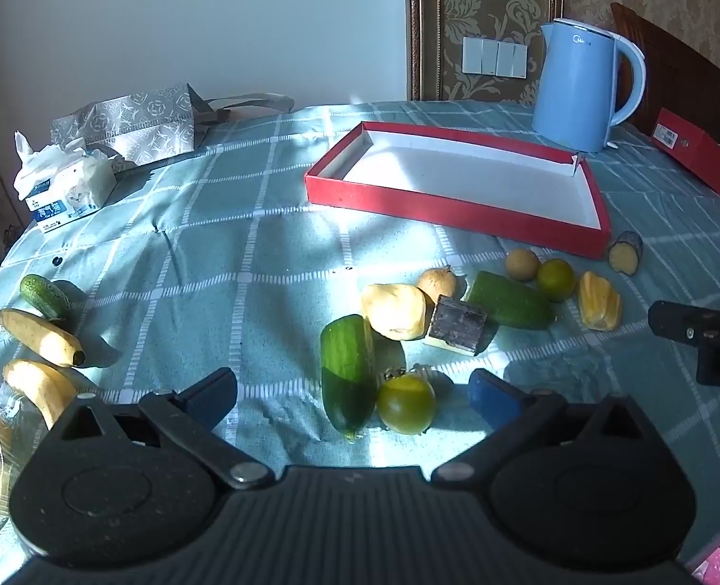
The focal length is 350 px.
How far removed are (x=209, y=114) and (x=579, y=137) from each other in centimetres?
68.4

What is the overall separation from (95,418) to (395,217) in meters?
0.314

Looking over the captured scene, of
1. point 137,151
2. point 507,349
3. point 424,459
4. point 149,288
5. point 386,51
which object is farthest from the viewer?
point 386,51

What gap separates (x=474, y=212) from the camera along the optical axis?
30.3 cm

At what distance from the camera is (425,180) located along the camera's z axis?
1.283 ft

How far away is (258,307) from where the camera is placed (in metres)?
0.261

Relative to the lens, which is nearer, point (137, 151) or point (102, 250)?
point (102, 250)

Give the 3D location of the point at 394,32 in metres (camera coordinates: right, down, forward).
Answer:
(0.078, -0.559, 0.608)

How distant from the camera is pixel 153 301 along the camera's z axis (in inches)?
10.80

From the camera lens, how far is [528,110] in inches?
24.53

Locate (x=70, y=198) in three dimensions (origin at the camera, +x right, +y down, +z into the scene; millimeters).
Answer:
(-416, -134, 366)

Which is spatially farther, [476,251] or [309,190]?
[309,190]

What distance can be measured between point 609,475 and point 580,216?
0.371 m

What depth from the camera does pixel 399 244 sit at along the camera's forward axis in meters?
0.316

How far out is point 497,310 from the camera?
0.761 ft

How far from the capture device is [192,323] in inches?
9.99

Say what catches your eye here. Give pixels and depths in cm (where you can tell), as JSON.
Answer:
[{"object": "pale yellow fruit", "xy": [394, 310], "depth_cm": 22.8}, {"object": "tissue pack", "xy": [64, 186], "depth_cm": 35.4}, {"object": "empty red box lid", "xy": [397, 198], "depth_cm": 32.2}, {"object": "green tomato", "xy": [406, 403], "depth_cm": 17.9}, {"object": "grey bag", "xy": [127, 122], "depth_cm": 43.5}, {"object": "small cucumber", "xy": [43, 295]}]

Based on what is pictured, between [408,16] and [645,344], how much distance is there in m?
0.712
